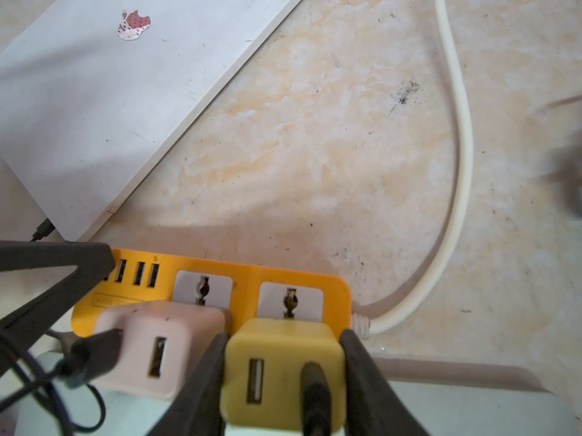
Between the yellow plastic cube charger near (281, 363) and the orange power strip near (243, 276), what's the distance (inches)? No need to be exact.
3
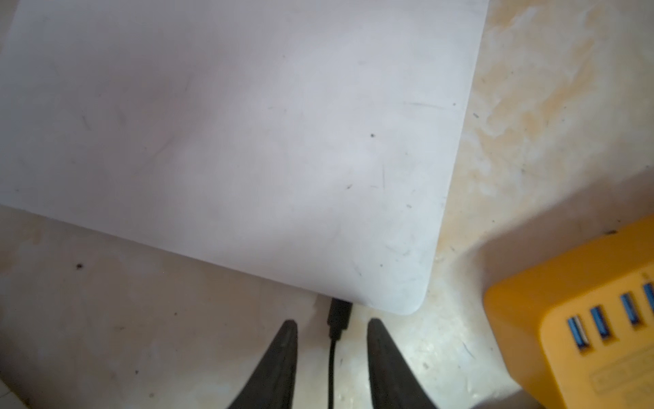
Between point (483, 72) and the plug near (339, 314), what's the distance (inches)? No need to be exact.
5
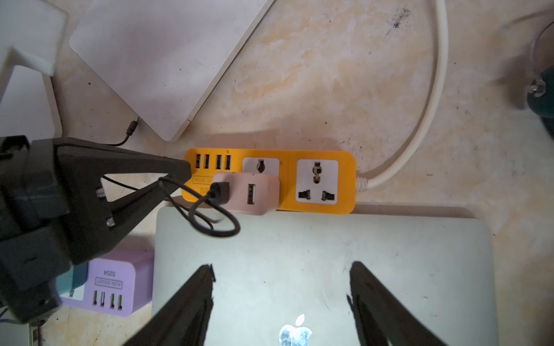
Between the pale pink laptop charger near (249, 193) and the silver laptop near (329, 239), what's the distance (inches)? No need to be exact.
4
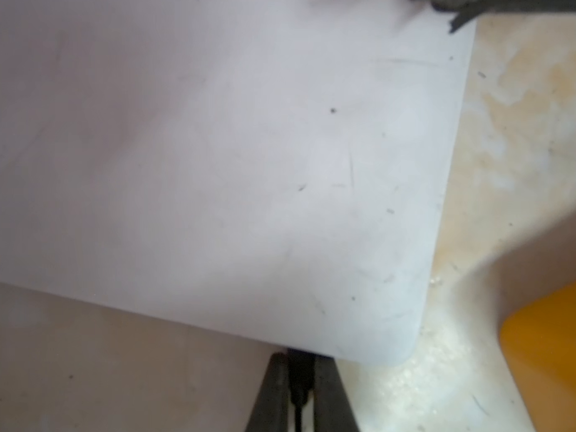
Between point (444, 61) and the white closed laptop near (197, 157), what's the distance (inches)? No need to be exact.
3
